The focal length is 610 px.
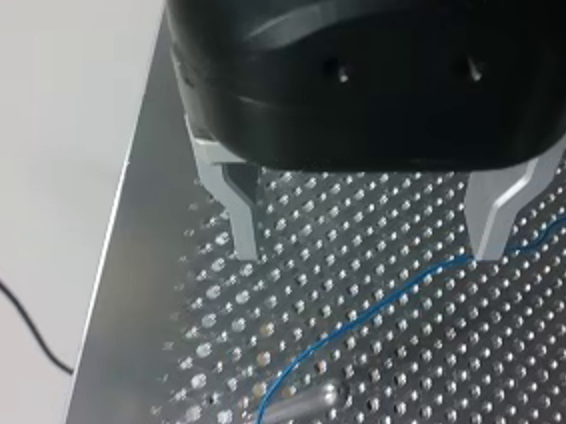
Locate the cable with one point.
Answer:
(393, 297)

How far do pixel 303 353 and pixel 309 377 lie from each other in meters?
0.017

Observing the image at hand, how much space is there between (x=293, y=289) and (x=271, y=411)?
84 millimetres

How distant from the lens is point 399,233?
468 millimetres

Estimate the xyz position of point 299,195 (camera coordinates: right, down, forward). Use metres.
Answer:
(0.012, -0.013, 0.459)

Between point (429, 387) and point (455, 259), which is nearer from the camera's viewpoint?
point (429, 387)

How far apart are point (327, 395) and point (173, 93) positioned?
9.70 inches

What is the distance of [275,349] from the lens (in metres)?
0.409

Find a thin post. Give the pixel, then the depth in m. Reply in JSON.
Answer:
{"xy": [311, 399], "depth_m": 0.403}

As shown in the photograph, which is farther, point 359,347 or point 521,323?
point 521,323

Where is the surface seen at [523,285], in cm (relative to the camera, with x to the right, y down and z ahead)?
(19.5, 5.9, 48.3)

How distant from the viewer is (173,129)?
1.483 feet

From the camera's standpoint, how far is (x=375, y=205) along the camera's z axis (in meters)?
0.473

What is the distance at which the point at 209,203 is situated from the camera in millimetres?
437

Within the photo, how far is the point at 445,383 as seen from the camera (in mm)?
431

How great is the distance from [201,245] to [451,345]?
0.198 meters

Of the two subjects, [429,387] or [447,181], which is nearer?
[429,387]

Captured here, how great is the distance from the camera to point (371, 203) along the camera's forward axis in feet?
1.552

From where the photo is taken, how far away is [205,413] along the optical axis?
0.383 metres
